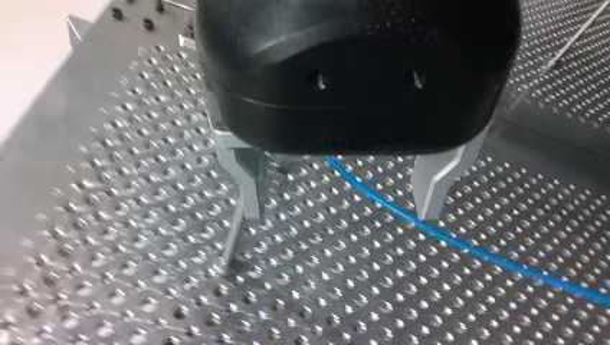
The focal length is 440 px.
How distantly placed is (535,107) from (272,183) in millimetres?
367

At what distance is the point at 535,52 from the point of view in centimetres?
61.4

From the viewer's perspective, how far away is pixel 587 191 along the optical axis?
47.3cm

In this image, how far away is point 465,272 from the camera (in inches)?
14.49

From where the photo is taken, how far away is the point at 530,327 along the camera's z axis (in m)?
0.352

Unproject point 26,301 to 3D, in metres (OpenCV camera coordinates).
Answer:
(-0.168, 0.068, 0.259)

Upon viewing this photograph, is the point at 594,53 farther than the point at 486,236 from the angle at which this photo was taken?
Yes

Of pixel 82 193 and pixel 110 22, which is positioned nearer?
pixel 82 193

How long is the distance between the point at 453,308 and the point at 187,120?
26.4 cm

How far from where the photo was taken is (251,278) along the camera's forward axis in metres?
0.307

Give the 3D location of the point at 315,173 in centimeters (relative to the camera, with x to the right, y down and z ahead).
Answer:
(0.5, -1.1, 37.6)

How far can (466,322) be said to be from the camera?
33.7 centimetres

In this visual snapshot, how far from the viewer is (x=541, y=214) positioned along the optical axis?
43.2 centimetres

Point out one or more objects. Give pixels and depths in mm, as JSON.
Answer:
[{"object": "thin metal post", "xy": [232, 233], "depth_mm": 268}]

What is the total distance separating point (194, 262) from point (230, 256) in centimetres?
2.8

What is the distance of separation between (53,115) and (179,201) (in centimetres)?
11.7

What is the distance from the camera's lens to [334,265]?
33.3 cm

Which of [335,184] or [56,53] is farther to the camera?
[56,53]
